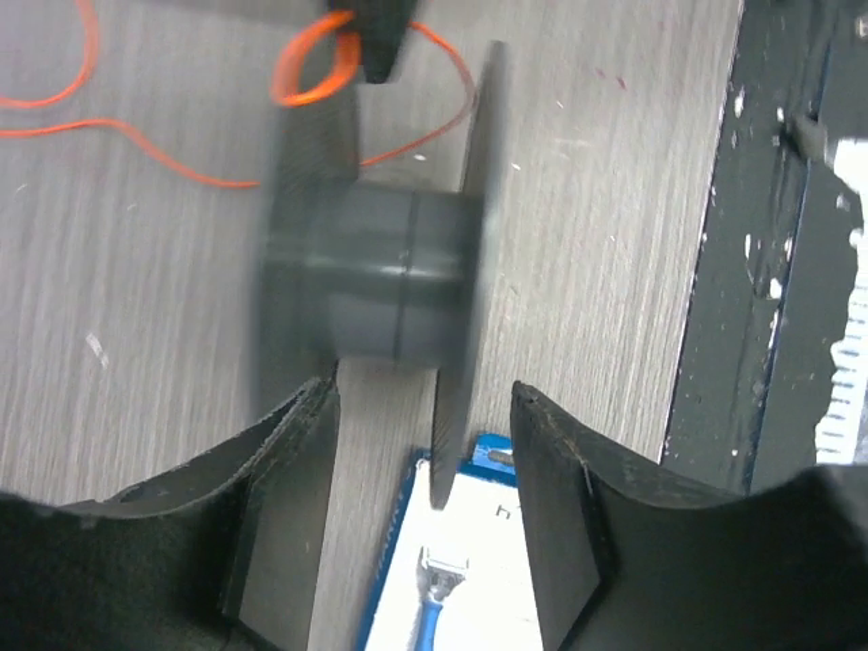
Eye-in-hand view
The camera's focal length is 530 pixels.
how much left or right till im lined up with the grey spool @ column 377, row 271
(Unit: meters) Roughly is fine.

left by 0.02 m

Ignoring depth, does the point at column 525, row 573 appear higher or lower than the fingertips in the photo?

lower

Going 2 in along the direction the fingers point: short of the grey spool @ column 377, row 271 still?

yes

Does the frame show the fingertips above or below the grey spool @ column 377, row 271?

below

